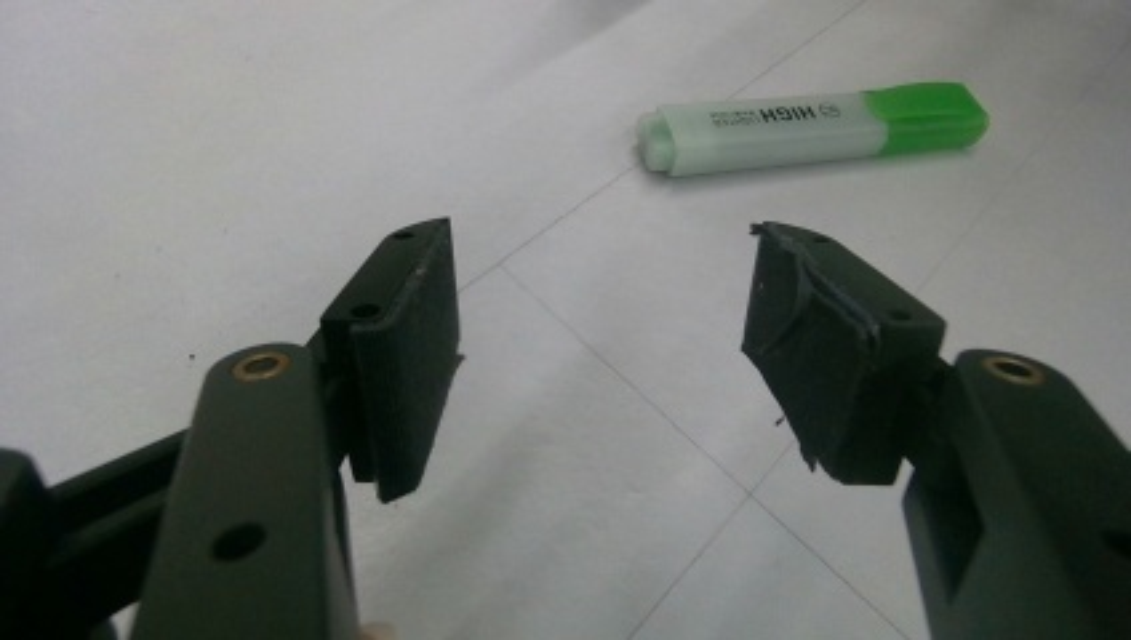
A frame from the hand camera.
Query: narrower than 2 in, the green-capped highlighter @ (708, 137)?
A. Yes B. No
Result: A. Yes
Query: The green-capped highlighter @ (708, 137) — how long is it?
A. 14.0 in B. 4.7 in C. 8.1 in
Result: B. 4.7 in
